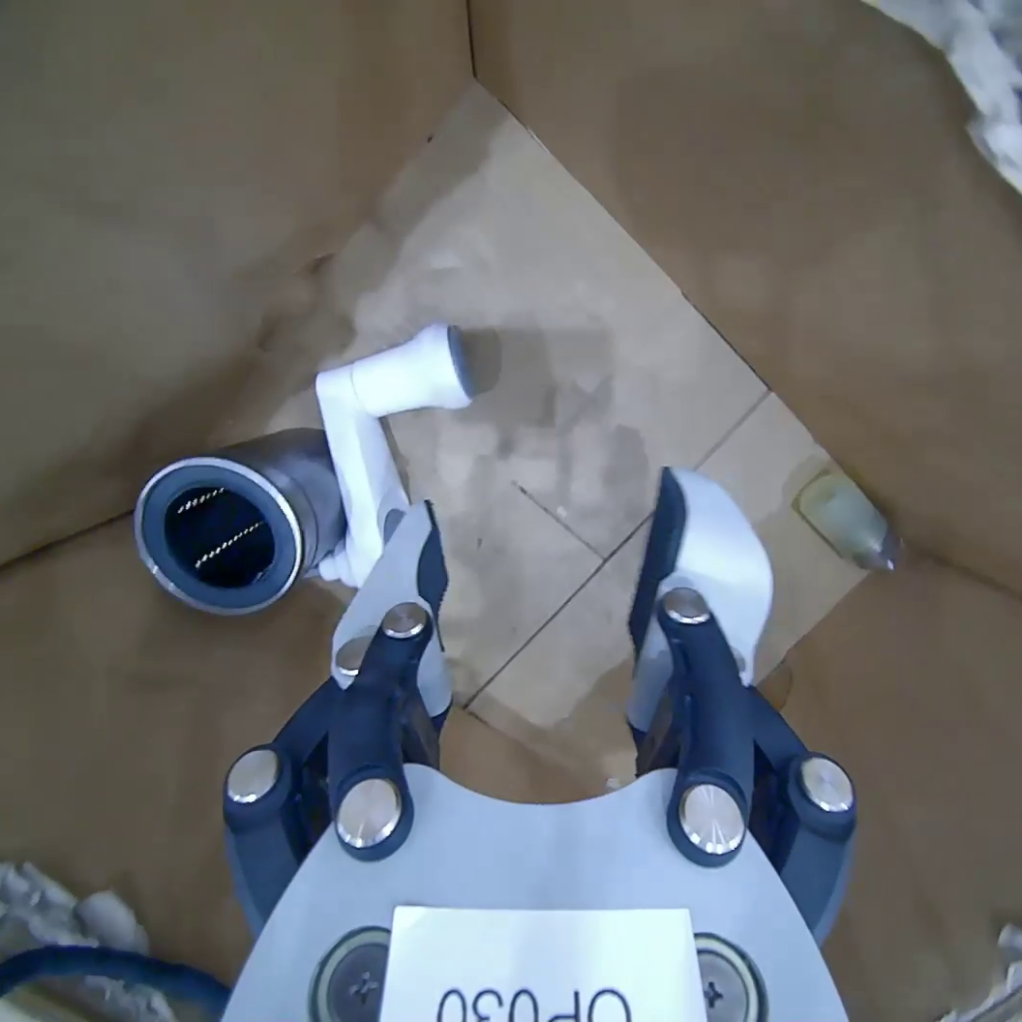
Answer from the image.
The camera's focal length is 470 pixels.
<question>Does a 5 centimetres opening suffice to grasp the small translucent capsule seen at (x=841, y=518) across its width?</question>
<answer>yes</answer>
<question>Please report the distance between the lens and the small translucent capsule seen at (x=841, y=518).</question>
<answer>about 20.9 centimetres</answer>
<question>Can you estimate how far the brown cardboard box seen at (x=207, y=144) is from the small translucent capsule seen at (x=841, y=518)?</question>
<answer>about 25.5 centimetres</answer>
